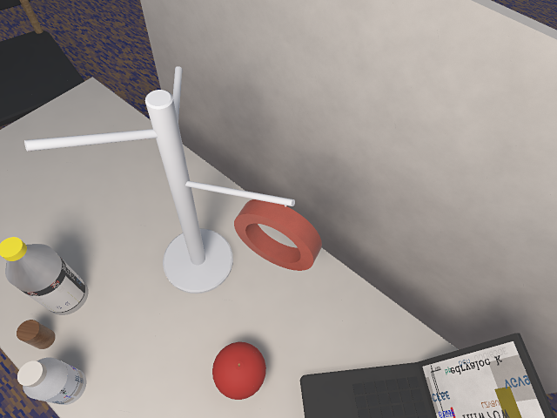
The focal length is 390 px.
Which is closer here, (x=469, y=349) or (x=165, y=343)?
(x=469, y=349)

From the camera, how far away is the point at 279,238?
2.549 ft

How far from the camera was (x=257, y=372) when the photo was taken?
580 mm

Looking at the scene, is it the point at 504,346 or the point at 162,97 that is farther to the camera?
the point at 504,346

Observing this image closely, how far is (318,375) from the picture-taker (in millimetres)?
637

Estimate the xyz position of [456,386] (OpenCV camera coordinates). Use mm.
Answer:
(271, 269, 588)

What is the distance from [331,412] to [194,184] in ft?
1.367

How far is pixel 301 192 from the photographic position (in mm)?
1066

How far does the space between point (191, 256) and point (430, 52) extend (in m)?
0.510

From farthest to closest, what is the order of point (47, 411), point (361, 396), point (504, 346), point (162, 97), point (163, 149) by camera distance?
point (47, 411) → point (361, 396) → point (504, 346) → point (163, 149) → point (162, 97)

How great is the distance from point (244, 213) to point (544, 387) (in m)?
0.932

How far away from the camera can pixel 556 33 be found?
1.539ft

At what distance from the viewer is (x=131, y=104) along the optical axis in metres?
2.022

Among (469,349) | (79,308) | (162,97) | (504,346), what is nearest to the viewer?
(162,97)

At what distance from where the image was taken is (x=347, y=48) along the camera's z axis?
0.662m

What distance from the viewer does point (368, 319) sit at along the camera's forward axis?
0.705 meters

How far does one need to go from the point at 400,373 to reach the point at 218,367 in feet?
1.000

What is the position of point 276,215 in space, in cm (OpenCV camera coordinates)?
(-0.2, 0.7, 42.8)

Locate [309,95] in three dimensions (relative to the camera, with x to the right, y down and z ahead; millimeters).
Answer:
(64, -234, 798)

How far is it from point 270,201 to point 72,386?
1.372 feet

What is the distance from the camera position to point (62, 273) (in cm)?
59.1

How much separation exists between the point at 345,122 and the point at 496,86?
0.292 meters

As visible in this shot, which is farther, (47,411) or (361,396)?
(47,411)
